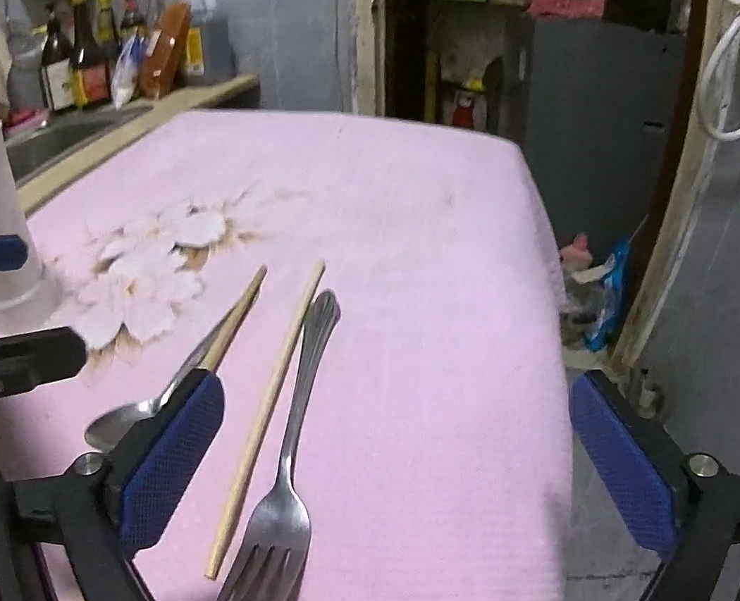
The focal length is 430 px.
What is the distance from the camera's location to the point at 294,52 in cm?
75.0

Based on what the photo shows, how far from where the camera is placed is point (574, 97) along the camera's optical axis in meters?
0.96

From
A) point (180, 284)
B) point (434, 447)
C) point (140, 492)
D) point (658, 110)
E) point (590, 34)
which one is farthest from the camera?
point (658, 110)

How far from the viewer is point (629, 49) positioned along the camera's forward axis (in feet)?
2.77

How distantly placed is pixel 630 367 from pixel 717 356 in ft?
1.13

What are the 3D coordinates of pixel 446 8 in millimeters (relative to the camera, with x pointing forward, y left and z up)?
(1609, -335, 1308)

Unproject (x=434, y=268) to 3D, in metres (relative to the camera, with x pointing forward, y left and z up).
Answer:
(0.264, -0.040, 0.019)

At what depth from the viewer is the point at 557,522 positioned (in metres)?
0.14

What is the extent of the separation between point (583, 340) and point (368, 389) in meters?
1.18

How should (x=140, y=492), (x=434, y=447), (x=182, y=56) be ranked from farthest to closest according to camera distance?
(x=182, y=56), (x=434, y=447), (x=140, y=492)

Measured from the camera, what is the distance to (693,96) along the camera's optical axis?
633 mm

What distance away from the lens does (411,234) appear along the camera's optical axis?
296 mm

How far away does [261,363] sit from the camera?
0.694 feet

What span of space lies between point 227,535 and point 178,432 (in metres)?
0.08

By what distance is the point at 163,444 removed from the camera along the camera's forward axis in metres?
0.08

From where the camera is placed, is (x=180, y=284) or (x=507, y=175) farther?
(x=507, y=175)

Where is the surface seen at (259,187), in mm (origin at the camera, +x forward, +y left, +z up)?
(362, 97, 97)

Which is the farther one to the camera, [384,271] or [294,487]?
[384,271]

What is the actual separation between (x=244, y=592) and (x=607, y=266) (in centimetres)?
127.9

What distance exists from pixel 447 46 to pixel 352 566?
2071 millimetres

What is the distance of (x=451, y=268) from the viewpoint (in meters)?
0.27

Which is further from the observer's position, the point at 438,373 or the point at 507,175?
the point at 507,175

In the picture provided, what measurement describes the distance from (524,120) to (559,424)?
108.9cm
